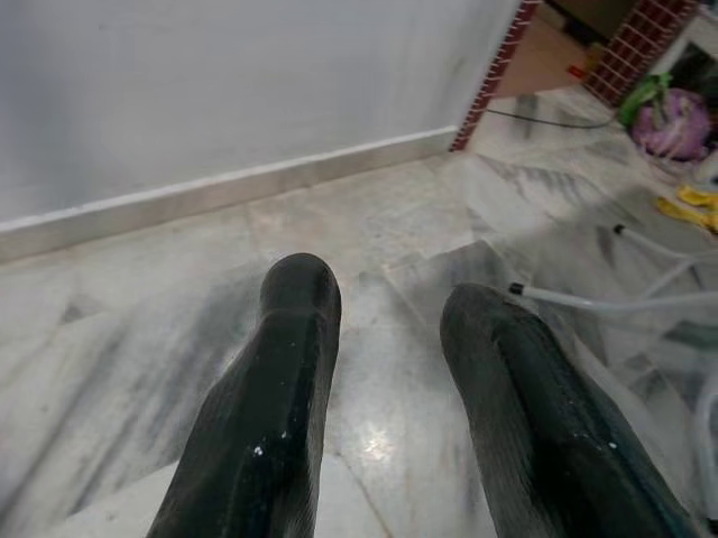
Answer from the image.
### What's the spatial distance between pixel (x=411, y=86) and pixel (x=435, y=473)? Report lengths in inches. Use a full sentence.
The distance separating pixel (x=411, y=86) and pixel (x=435, y=473) is roughly 33.7 in.

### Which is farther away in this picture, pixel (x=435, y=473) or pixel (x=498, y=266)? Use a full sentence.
Comparing pixel (x=435, y=473) with pixel (x=498, y=266), the object at greater depth is pixel (x=498, y=266).

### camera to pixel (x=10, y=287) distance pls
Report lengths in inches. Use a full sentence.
Pixel (x=10, y=287) appears at a camera distance of 33.5 in.

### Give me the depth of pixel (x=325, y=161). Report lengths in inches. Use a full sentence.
The camera is separated from pixel (x=325, y=161) by 44.3 in.

